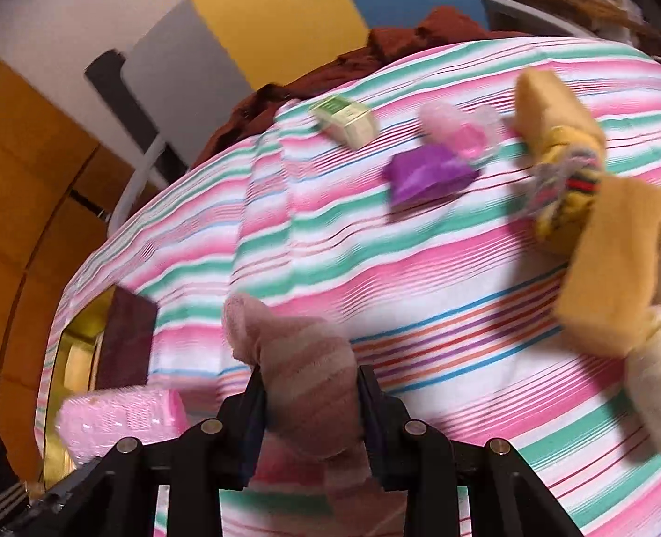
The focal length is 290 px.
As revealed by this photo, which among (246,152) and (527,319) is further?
(246,152)

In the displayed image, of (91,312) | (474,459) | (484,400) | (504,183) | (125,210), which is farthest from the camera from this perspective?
(125,210)

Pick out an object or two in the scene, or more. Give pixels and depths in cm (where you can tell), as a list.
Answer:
- cream sock [659,380]
- yellow sock ball [566,188]
- green-white carton [346,118]: 21.4 cm
- purple pouch [425,177]: 15.1 cm
- rolled pink striped sock [299,362]: 9.7 cm

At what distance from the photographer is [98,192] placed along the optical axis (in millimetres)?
941

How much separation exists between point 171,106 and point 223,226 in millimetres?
793

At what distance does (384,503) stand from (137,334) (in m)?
0.241

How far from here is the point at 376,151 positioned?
0.223 m

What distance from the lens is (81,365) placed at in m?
0.263

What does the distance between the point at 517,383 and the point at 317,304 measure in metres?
0.118

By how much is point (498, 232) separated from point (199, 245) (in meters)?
0.254

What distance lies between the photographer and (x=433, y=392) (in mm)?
120

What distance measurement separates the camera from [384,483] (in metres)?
0.061

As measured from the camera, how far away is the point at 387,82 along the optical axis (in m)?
0.271

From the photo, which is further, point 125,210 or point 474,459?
point 125,210

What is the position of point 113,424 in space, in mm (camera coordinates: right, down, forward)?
(-90, 63, 81)

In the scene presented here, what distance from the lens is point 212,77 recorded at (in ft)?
2.196

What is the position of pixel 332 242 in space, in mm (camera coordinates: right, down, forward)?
(1, -17, 188)

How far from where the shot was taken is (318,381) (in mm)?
93
